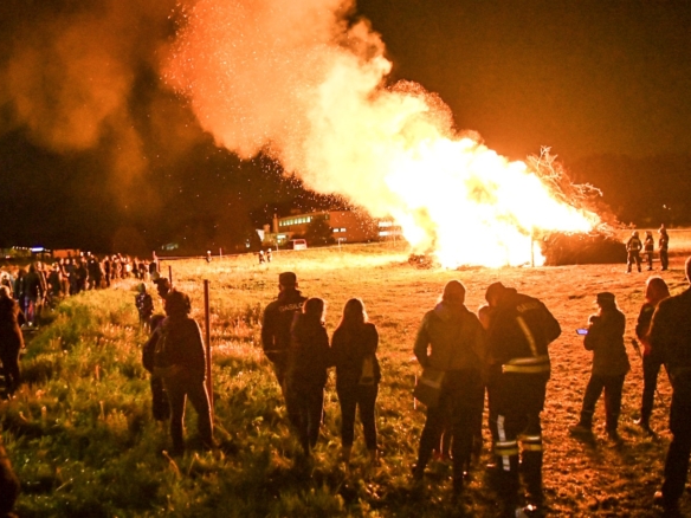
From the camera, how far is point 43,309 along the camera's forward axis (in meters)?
16.4

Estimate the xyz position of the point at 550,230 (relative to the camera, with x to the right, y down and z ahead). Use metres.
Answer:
(10.60, -1.50, 31.20)

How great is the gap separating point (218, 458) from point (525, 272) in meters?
22.8

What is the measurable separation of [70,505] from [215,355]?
18.4ft

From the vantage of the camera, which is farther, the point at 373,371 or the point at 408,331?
the point at 408,331

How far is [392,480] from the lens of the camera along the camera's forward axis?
19.3ft

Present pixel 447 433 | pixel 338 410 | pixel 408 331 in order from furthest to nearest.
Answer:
pixel 408 331 → pixel 338 410 → pixel 447 433

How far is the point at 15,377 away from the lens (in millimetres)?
8339

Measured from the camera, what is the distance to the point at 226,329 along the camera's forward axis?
15091 mm

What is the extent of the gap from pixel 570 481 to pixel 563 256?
25472 mm

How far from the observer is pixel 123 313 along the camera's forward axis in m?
15.1

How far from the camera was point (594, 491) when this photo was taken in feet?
18.8

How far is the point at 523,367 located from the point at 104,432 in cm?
470

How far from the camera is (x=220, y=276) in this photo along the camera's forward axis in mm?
34145

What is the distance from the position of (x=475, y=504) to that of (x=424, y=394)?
1.06 metres

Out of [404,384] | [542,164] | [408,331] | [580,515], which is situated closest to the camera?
[580,515]

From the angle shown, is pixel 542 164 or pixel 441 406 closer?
pixel 441 406

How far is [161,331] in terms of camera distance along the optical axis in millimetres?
6026

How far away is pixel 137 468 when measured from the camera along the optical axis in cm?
591

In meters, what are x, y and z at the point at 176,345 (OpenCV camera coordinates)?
(-1.67, 0.86, 5.91)

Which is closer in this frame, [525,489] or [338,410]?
[525,489]

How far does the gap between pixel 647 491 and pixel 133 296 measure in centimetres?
1737

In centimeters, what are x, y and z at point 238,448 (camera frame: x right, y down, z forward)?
(-118, 209, 658)
